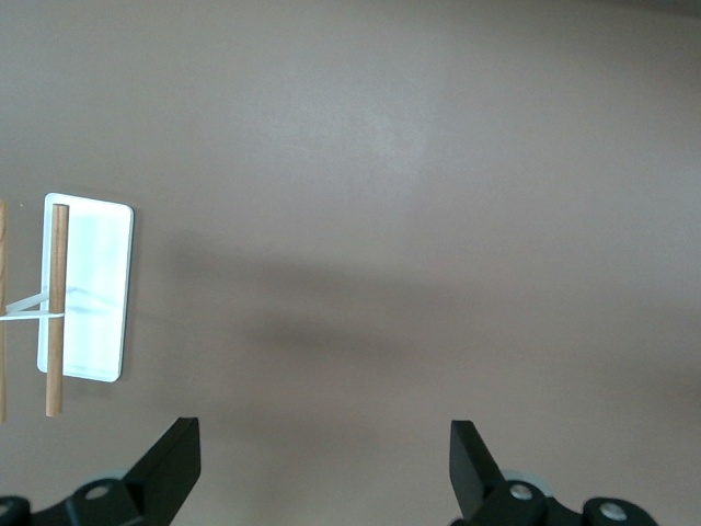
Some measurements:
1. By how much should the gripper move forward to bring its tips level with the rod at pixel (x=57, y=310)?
Around 0.284 m to go.
